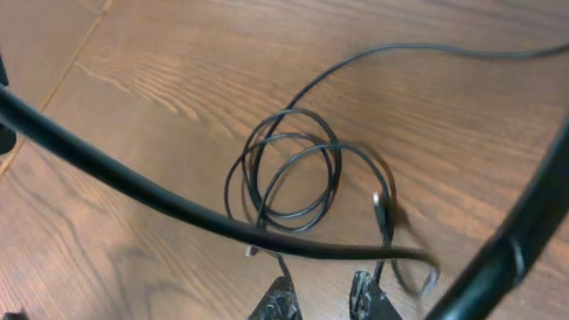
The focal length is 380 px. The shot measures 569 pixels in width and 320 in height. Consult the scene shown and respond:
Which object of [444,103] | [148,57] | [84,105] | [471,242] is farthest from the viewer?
[84,105]

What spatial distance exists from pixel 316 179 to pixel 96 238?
36.3 cm

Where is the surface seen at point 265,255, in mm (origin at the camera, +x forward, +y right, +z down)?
(392, -18, 99)

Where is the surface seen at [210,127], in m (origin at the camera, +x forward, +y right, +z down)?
(0.521, -0.098, -0.043)

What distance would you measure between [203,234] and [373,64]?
0.899 feet

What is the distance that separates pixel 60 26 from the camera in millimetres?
845

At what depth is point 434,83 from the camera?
1.189 ft

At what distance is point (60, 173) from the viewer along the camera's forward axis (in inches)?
27.75

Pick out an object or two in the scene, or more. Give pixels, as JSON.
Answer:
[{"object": "coiled black cable", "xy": [292, 182]}]

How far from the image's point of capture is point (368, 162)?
1.203 ft

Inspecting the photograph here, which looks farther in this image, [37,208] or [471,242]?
[37,208]

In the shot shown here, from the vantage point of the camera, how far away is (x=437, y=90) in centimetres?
35.8

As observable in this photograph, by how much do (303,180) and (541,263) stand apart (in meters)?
0.227

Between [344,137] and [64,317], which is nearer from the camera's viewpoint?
[344,137]

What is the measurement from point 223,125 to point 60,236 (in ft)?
1.126

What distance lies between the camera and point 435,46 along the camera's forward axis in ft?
1.235

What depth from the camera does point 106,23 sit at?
2.802 ft

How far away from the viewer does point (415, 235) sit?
0.315 m
